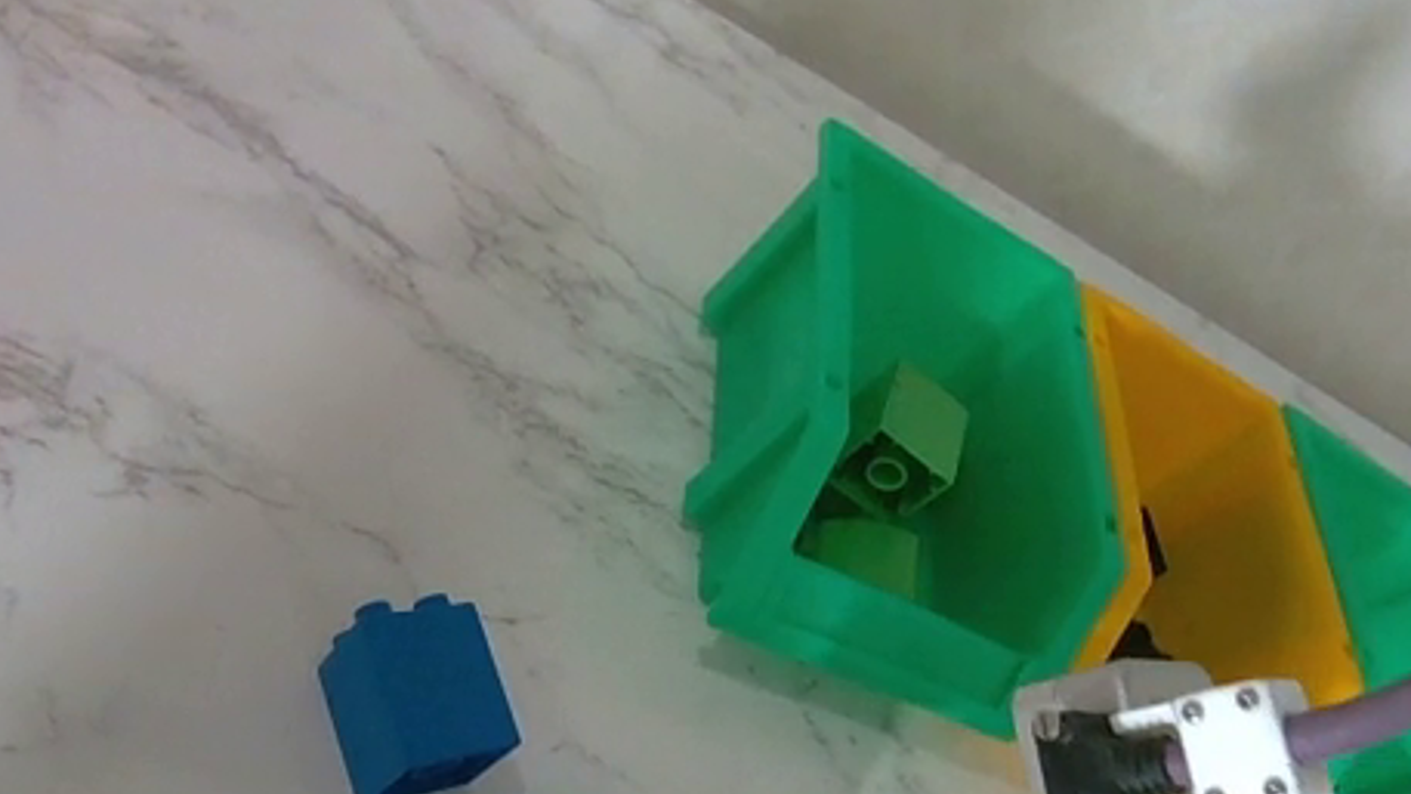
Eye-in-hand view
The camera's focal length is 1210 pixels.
<question>Tell me the width of the green container at (878, 276) in the real world. (Unit: m) Digits only.</question>
<answer>0.171</answer>
<question>the depth at the green container at (878, 276) in m? Digits only.</question>
<answer>0.448</answer>
